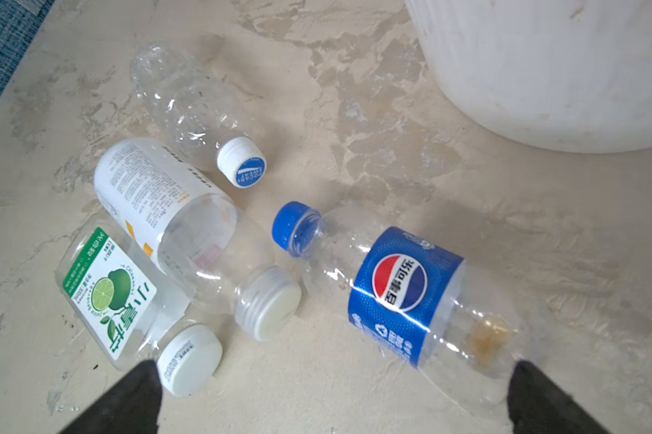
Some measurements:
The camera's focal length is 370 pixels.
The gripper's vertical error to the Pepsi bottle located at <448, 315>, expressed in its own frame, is 3.7cm down.
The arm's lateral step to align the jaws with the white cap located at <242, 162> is 6.9cm to the left.
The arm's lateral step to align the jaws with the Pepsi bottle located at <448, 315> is 5.0cm to the right.
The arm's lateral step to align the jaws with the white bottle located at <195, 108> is 10.8cm to the left.
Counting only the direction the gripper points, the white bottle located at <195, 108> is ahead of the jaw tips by 20.7cm.
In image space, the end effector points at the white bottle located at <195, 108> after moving up.
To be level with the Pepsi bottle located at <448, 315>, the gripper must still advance 6.2cm.
